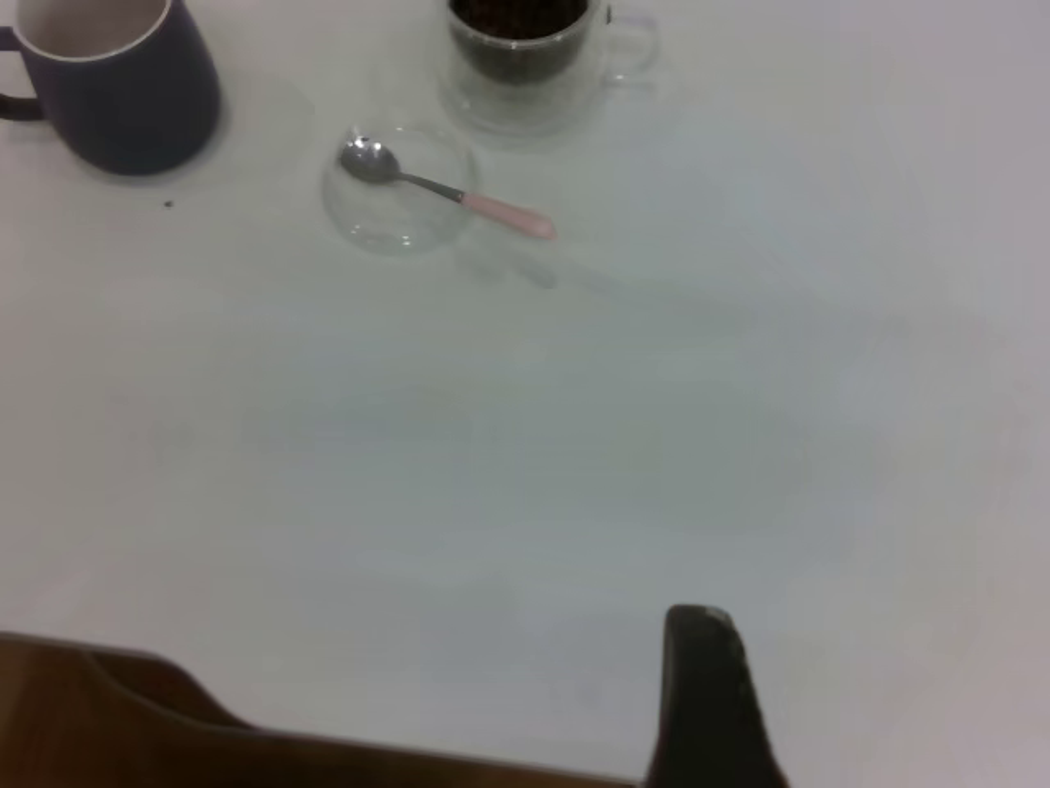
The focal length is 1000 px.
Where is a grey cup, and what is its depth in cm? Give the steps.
Position in the image: (112, 82)
Edges: (33, 87), (219, 87)
Size in the image = 219 - 33 = 186 px
Physical size ≈ 9.5 cm
Distance from the camera = focal length * physical size / size in the image = 1000 * 9.5 / 186 = 51.1 cm
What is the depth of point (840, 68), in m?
0.59
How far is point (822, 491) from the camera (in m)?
0.48
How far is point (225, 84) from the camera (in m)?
0.58
